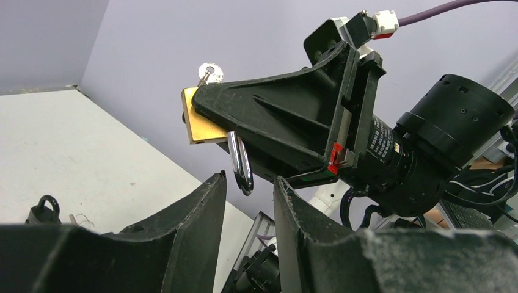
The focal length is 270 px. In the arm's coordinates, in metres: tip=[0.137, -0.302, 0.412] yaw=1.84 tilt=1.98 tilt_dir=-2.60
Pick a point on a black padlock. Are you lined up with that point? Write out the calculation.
Black padlock: pixel (42, 215)
Going straight down, the gripper lands at: (248, 179)
Gap right in the image ≈ -0.186 m
Gap up in the image ≈ 0.212 m (measured parallel to the ground, though from here the point appears below the landing spot)
Image right, in the arm's axes = (cos(yaw), sin(yaw)) = (cos(1.84), sin(1.84)) = (-0.266, 0.964)
Image up, in the arm's axes = (-sin(yaw), cos(yaw)) = (-0.964, -0.266)
Move = gap right * image right + gap up * image up = -0.186 * (-0.266, 0.964) + 0.212 * (-0.964, -0.266) = (-0.155, -0.236) m
Goal = tip + move = (0.137, -0.302) + (-0.155, -0.236) = (-0.018, -0.538) m
Distance to move = sqrt((-0.155)^2 + (-0.236)^2) = 0.282 m
Lined up (within 0.02 m)? 0.282 >= 0.02, so no
